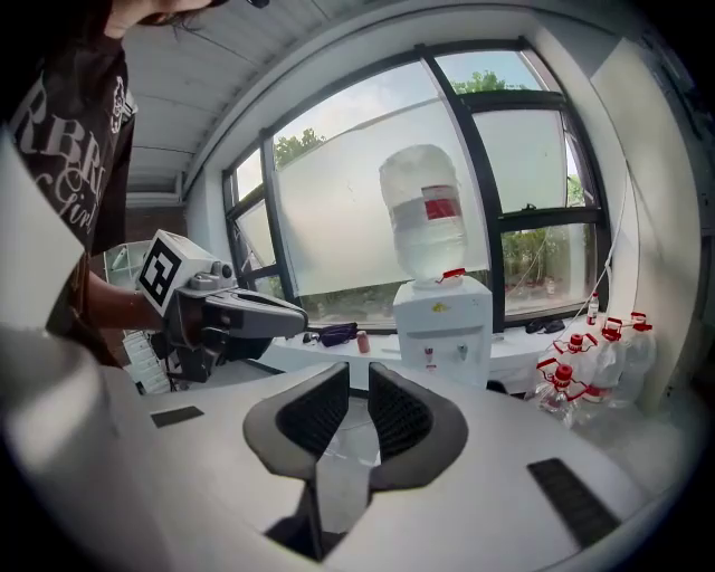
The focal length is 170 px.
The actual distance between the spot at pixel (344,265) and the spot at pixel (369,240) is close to 28.8 cm.
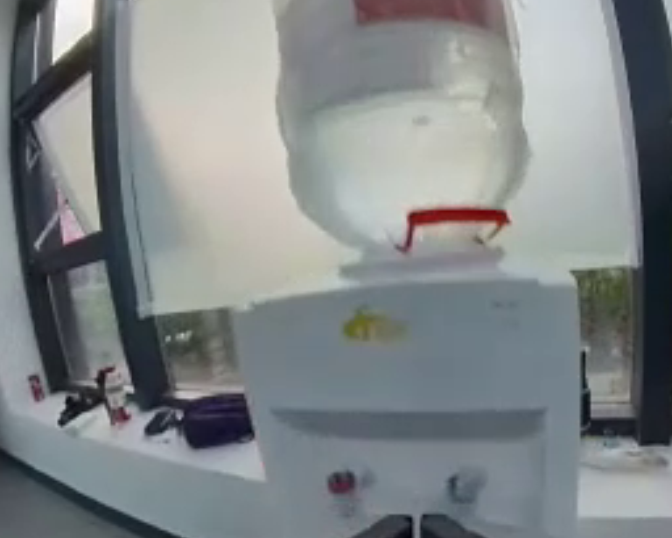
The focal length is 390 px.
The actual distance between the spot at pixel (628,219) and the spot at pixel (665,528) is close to 64.2 cm.
